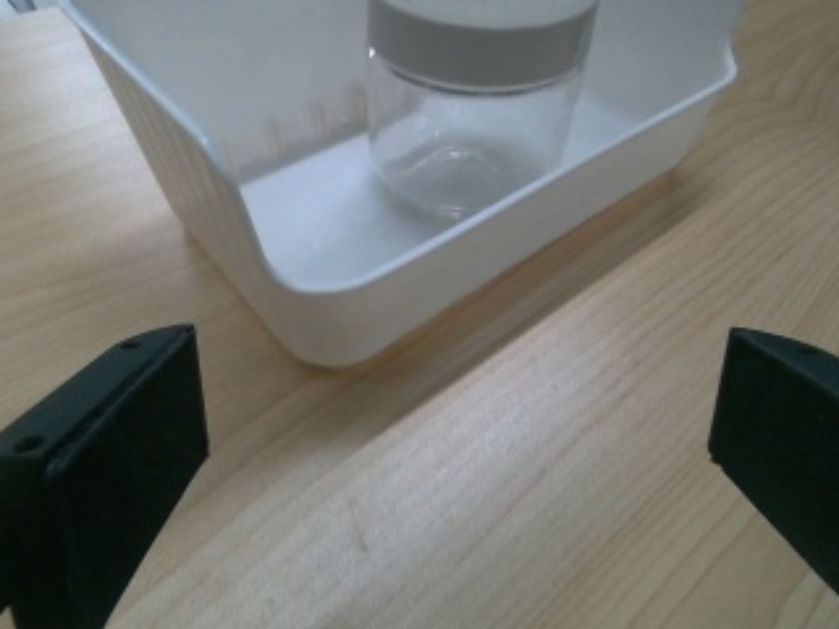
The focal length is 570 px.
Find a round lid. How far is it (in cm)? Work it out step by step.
Location: (491, 45)
Endpoints: (370, 44), (588, 44)
Span in the image = 588 − 370 = 218 px
Physical span ≈ 7.1 cm
Distance from the camera = focal length × physical span / span in the image = 570 × 7.1 / 218 = 18.6 cm
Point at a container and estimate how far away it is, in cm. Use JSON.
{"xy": [234, 72], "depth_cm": 23.8}
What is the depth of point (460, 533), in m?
0.164
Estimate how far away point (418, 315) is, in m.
0.192
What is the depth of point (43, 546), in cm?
6.0
